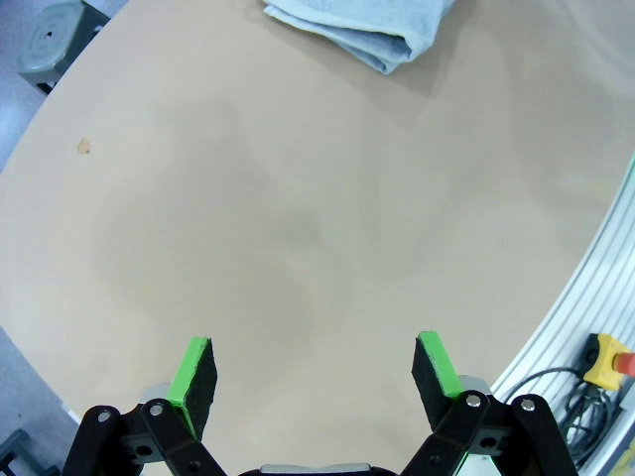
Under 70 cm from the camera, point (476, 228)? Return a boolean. true
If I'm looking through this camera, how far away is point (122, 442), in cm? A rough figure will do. roughly 9 cm
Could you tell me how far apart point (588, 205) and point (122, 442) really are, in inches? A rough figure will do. roughly 18 in
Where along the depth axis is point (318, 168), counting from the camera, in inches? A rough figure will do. roughly 13 in
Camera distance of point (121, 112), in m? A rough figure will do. roughly 0.32 m
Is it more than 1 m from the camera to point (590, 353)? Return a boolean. false
